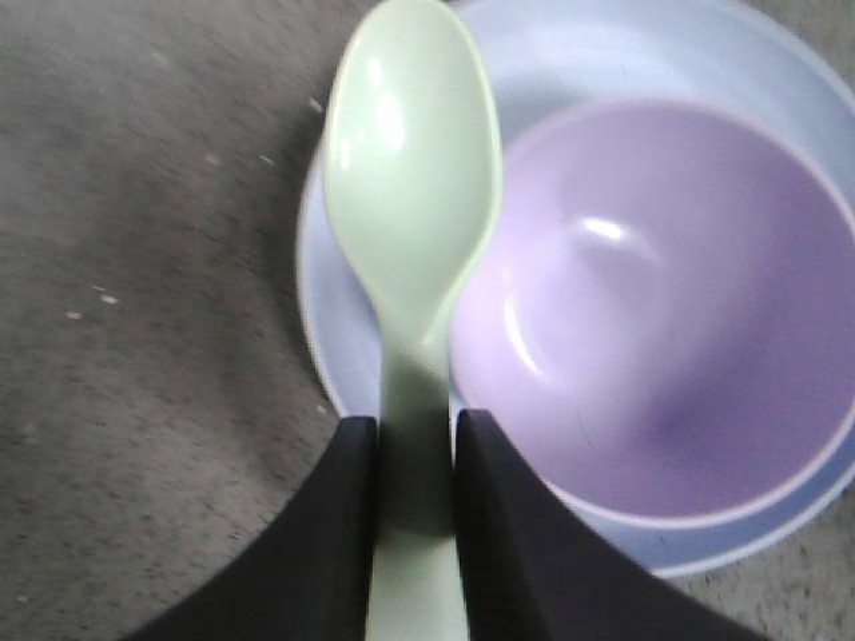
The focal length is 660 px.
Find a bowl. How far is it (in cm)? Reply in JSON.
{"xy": [655, 330], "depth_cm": 24.0}
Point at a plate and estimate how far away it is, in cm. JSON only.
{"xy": [556, 54], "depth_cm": 25.0}
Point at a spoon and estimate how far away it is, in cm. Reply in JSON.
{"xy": [410, 136], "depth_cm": 14.4}
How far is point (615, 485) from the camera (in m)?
0.210
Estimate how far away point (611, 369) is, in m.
0.237
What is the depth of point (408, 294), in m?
0.129
